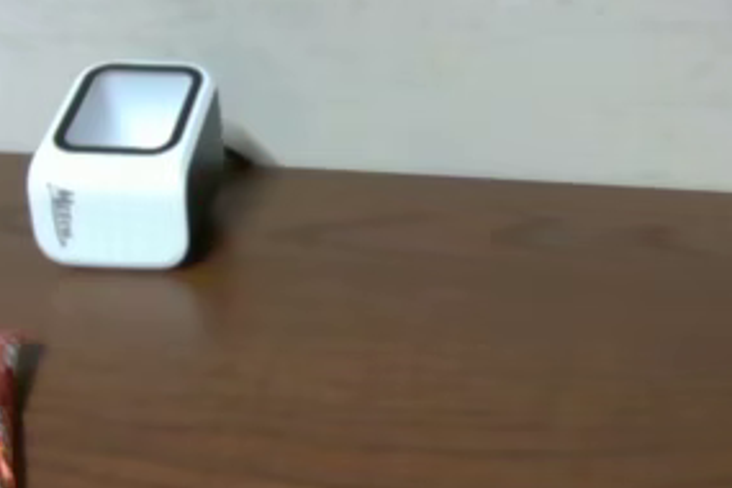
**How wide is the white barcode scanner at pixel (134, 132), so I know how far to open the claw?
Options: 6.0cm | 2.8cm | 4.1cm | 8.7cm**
8.7cm

